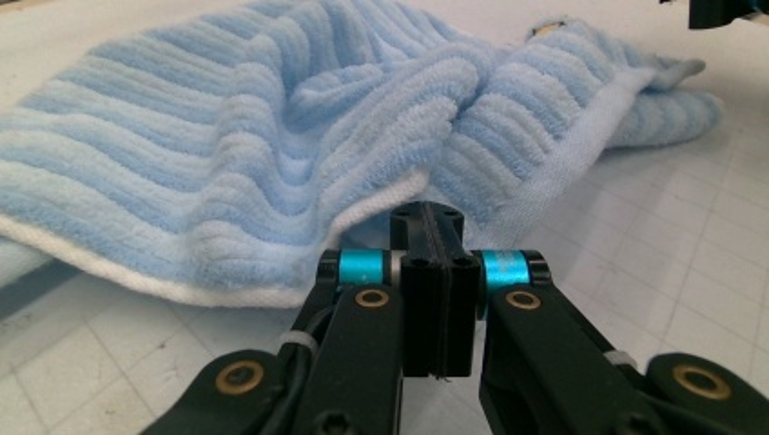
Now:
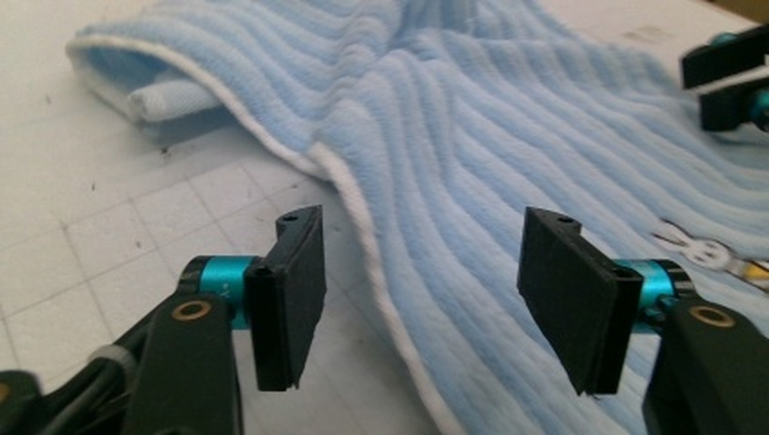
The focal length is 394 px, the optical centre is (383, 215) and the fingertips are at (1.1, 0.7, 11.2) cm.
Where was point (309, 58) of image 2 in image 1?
[182, 156]
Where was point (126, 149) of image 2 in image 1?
out of view
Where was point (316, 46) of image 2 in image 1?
[192, 136]
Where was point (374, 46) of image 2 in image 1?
[253, 128]
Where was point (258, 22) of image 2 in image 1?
[112, 127]
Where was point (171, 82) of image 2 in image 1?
out of view
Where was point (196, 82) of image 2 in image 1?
[13, 241]
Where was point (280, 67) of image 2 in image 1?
[144, 179]
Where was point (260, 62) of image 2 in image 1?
[109, 186]
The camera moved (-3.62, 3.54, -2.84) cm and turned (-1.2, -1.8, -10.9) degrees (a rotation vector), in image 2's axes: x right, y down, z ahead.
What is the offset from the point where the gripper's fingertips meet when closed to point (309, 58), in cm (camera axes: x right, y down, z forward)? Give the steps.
In image 1: (182, 156)
Lens distortion: small
Without the rotation = (182, 156) rotated by (1.2, 1.8, 10.9) degrees = (212, 113)
Shift in x = 212 - 309 = -97 px
Pixels from centre = 212 - 383 = -171 px
Depth = (focal length · move right - pixels from centre · move ahead) / shift = (394 · (-3.62) - (-171) · (-2.84)) / (-97) = (-1426.28 - 485.64) / (-97) = -1911.92 / (-97) = 19.7 cm
Right of the camera = (x - centre x) · depth / focal length = (309 - 383) · 19.7 / 394 = -3.7 cm
Down from the camera = (y - centre y) · depth / focal length = (58 - 215) · 19.7 / 394 = -7.9 cm
Offset = (right, down, depth) - fingertips = (-3.7, -7.9, 19.7) - (1.1, 0.7, 11.2) = (-4.8, -8.6, 8.5) cm
Between the fingers? no
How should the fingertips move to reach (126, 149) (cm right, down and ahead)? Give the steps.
In image 1: out of view, so can't triangulate
Estimated depth ≈ 15.0 cm
Right of the camera = (x - centre x) · depth / focal length = (126 - 383) · 15.0 / 394 = -9.8 cm
Down from the camera = (y - centre y) · depth / focal length = (149 - 215) · 15.0 / 394 = -2.5 cm
Offset = (right, down, depth) - fingertips = (-9.8, -2.5, 15.0) - (1.1, 0.7, 11.2) = (-10.9, -3.2, 3.8) cm
Between the fingers? no
